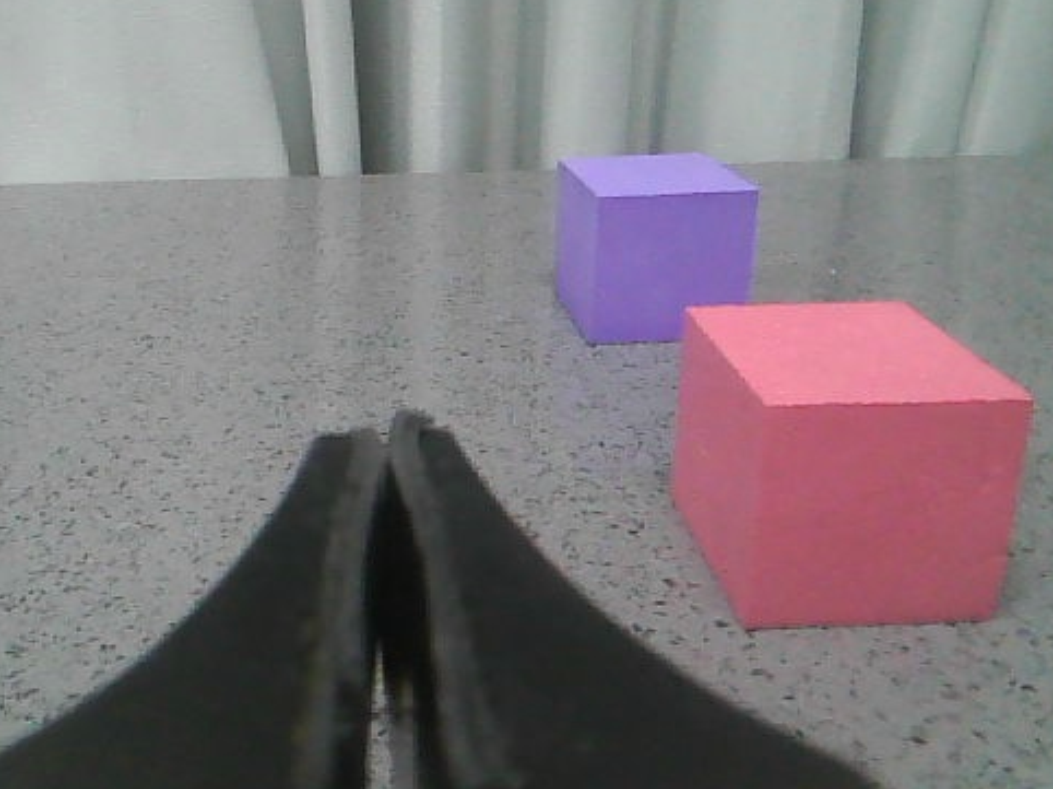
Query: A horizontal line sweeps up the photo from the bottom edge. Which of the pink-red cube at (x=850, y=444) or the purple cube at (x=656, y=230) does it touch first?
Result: the pink-red cube
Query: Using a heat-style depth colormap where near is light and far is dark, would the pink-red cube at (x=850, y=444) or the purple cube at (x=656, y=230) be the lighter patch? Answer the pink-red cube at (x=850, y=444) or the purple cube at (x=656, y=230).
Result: the pink-red cube
